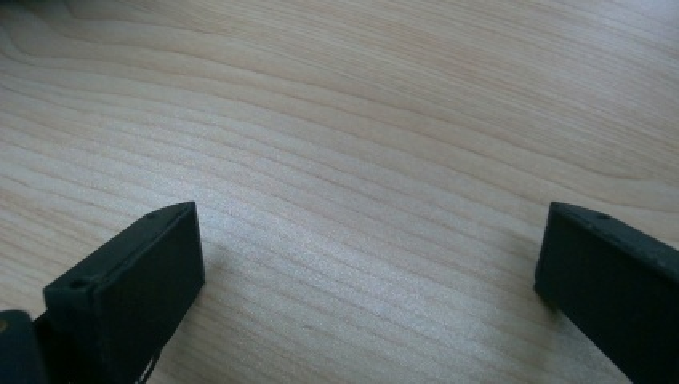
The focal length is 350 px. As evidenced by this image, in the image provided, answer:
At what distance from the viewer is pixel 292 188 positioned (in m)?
0.109

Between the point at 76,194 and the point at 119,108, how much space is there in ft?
0.114

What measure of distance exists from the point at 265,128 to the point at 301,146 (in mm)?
15

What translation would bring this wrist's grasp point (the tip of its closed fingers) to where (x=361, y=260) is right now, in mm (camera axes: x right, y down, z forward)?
(-3, 13, -13)

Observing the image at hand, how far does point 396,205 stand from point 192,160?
0.067 meters

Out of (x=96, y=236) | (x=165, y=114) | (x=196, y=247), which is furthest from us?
(x=165, y=114)

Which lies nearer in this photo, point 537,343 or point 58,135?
point 537,343

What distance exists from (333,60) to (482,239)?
0.085m

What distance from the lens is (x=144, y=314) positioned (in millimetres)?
62

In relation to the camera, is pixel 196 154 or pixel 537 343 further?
pixel 196 154

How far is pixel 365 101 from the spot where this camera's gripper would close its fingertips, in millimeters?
41

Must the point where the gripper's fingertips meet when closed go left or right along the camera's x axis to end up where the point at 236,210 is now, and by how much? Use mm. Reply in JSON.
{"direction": "left", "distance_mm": 40}

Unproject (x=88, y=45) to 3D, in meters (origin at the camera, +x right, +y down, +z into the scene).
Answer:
(-0.100, -0.059, 0.138)

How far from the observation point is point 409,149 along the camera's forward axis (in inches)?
4.56

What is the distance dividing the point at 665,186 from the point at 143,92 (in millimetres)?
180

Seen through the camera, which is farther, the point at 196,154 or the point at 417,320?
the point at 196,154

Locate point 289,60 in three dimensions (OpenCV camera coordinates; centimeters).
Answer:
(-1.9, -5.1, 13.4)

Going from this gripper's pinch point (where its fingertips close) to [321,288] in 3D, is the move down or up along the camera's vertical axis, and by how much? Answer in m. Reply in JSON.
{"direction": "down", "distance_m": 0.020}

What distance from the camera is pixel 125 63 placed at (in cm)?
13.4

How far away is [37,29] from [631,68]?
9.31 inches

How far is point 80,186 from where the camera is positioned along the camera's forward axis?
4.32 inches

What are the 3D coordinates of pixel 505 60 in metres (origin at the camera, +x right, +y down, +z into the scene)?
(0.064, -0.051, 0.134)

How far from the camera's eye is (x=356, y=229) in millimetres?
103

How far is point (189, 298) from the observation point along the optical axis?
0.264ft

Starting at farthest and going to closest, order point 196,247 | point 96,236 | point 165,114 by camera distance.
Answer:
point 165,114 > point 96,236 > point 196,247

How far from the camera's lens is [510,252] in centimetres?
10.0

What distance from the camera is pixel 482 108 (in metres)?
0.123
